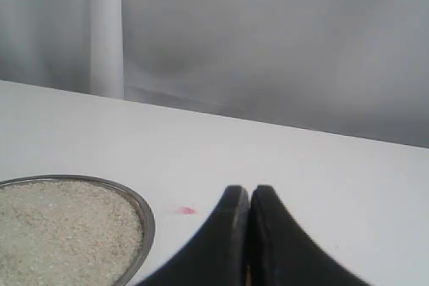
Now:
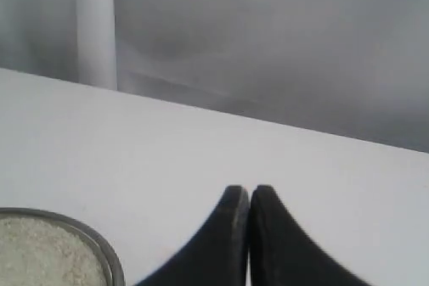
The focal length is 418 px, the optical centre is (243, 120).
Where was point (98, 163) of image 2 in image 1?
[117, 151]
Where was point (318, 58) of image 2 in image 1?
[294, 69]
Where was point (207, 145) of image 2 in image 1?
[204, 138]
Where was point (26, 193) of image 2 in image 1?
[64, 170]
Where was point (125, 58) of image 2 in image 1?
[131, 73]
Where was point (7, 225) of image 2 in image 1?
[58, 185]
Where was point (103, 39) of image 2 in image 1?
[113, 57]
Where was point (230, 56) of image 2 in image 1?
[221, 69]
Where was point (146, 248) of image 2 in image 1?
[161, 205]
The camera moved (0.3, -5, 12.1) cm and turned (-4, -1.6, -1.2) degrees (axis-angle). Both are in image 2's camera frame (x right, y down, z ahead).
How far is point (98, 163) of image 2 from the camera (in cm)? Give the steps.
Same point in image 1: (117, 151)
Lens distortion: small
Without the rotation = (117, 151) rotated by (4, 1.6, 1.2) degrees = (130, 119)
Parallax in y = 119 − 163 = -44 px
Pixels from centre = 119 − 120 = -1 px
Depth = (focal length × move down − pixels from centre × move ahead) ÷ parallax = (418 × (-5) − (-1) × 12.1) ÷ (-44) = (-2090 − (-12.1)) ÷ (-44) = -2077.9 ÷ (-44) = 47.2 cm
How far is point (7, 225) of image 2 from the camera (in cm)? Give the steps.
Same point in image 1: (58, 185)
Lens distortion: small
Without the rotation = (58, 185) rotated by (4, 1.6, 1.2) degrees = (72, 151)
Parallax in y = 151 − 225 = -74 px
Pixels from centre = 151 − 120 = 31 px
Depth = (focal length × move down − pixels from centre × move ahead) ÷ parallax = (418 × (-5) − 31 × 12.1) ÷ (-74) = (-2090 − 375.1) ÷ (-74) = -2465.1 ÷ (-74) = 33.3 cm
